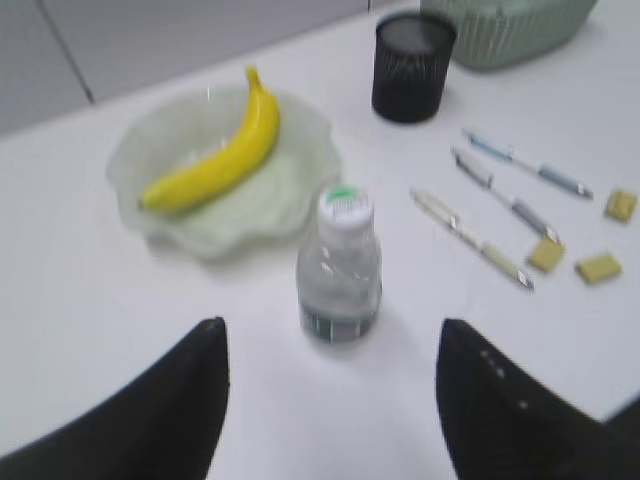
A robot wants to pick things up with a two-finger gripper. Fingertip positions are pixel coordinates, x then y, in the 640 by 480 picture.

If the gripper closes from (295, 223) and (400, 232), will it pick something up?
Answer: Yes

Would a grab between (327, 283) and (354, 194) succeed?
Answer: Yes

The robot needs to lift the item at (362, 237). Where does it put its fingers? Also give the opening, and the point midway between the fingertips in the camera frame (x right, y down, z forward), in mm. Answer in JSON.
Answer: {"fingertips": [[288, 262], [394, 210]], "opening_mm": 75, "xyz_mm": [14, 8, 294]}

